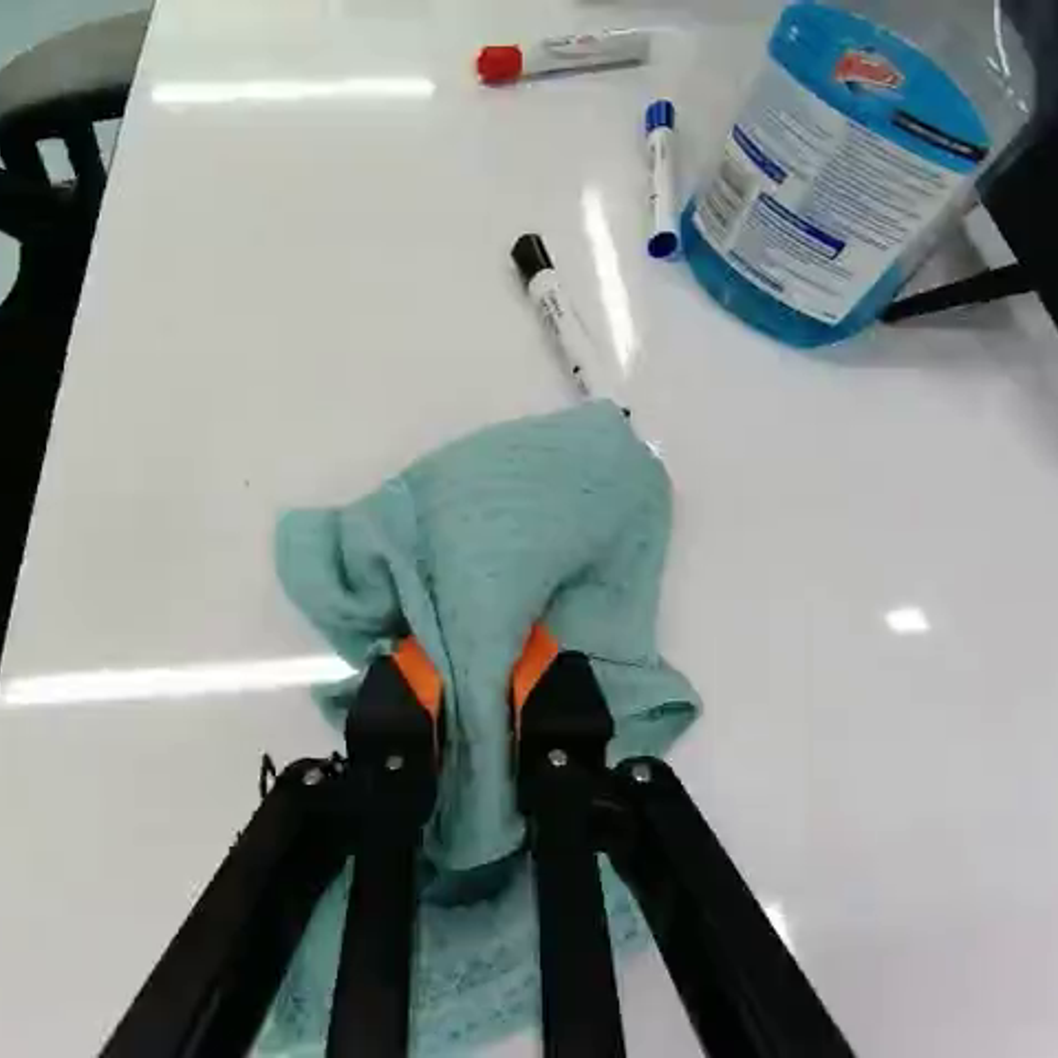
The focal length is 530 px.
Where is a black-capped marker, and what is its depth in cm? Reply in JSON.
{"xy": [556, 311], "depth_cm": 27.0}
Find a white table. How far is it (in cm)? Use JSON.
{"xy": [256, 333], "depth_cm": 26.8}
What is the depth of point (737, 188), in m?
0.240
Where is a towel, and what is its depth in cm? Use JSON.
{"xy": [519, 519], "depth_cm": 14.8}
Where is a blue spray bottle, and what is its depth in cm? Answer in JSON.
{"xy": [827, 188], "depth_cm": 21.0}
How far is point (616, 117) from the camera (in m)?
0.340
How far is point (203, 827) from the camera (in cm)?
18.6
